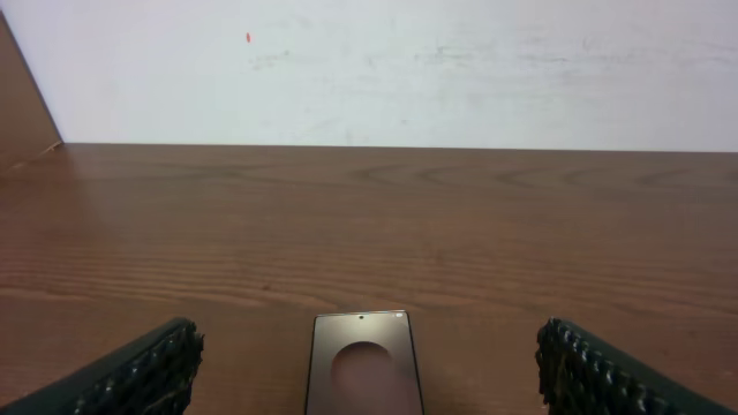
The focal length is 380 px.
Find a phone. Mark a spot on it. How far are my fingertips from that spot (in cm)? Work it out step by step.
Where the fingertips would meet: pixel (368, 340), depth ≈ 9.5 cm
Phone: pixel (362, 376), depth ≈ 26.4 cm
Forward = object depth - fingertip depth = 26.4 - 9.5 = 16.9 cm
Right of the fingertips ≈ -0.6 cm
Down from the fingertips ≈ 8.6 cm
Distance = sqrt(forward^2 + right^2 + down^2) = sqrt(16.9^2 + (-0.6)^2 + 8.6^2) = 19.0 cm
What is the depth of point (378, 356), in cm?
27.8
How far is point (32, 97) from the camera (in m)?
0.58
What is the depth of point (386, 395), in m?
0.25
